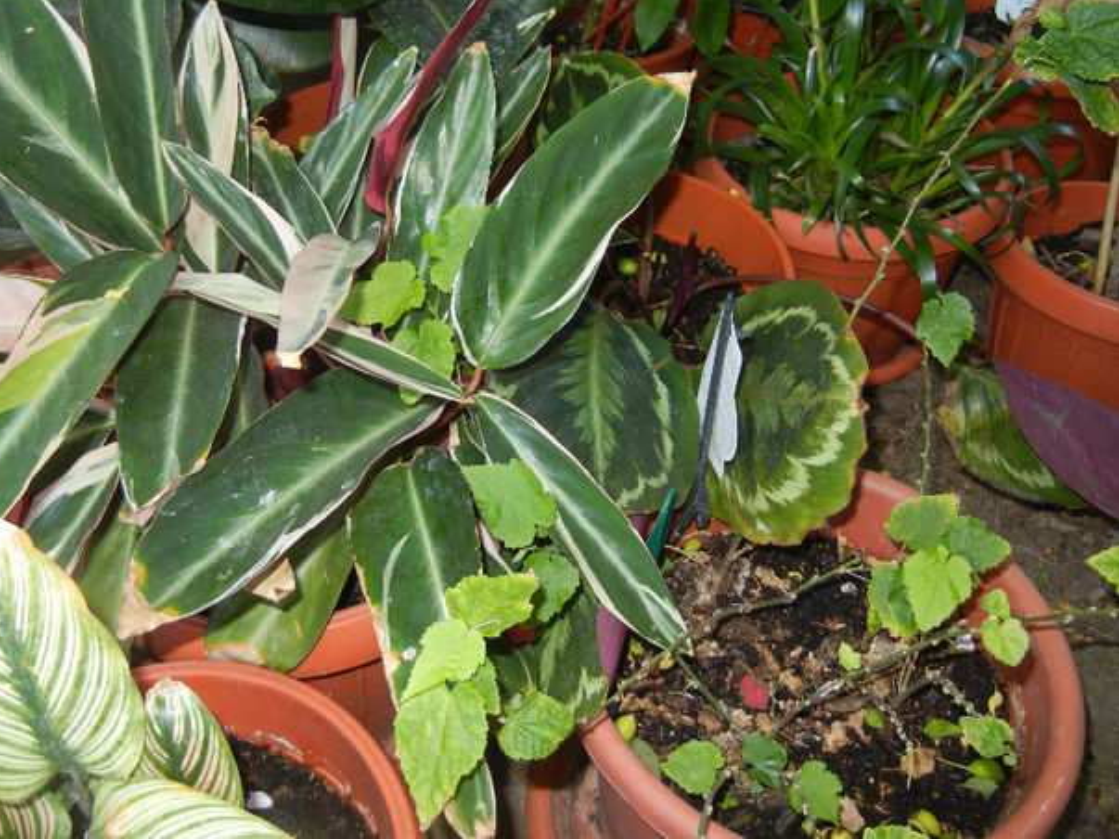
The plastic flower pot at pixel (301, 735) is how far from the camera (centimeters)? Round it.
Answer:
69 centimeters.
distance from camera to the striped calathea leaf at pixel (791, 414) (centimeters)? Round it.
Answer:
69 centimeters.
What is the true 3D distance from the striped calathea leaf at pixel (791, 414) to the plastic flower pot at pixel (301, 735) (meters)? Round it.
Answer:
0.31 meters.
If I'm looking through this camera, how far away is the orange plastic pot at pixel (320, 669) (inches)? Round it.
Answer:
29 inches.
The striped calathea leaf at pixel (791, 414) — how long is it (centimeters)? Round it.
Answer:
14 centimeters.
